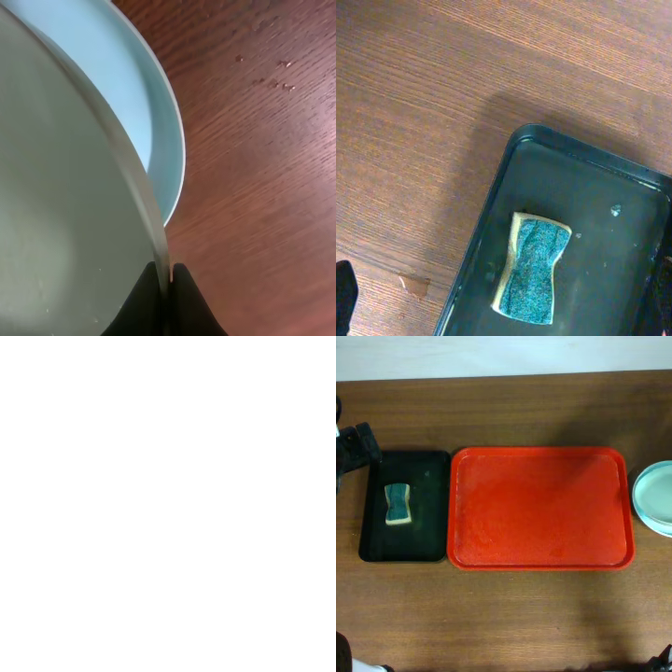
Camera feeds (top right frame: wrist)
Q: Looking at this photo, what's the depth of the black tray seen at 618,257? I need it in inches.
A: 12.1 inches
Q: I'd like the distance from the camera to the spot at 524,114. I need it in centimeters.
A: 32.5 centimeters
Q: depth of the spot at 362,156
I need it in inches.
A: 12.2 inches
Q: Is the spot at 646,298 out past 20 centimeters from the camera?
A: yes
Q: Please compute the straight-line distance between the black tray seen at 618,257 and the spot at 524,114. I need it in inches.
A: 7.0 inches
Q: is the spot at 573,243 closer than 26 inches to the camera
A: yes
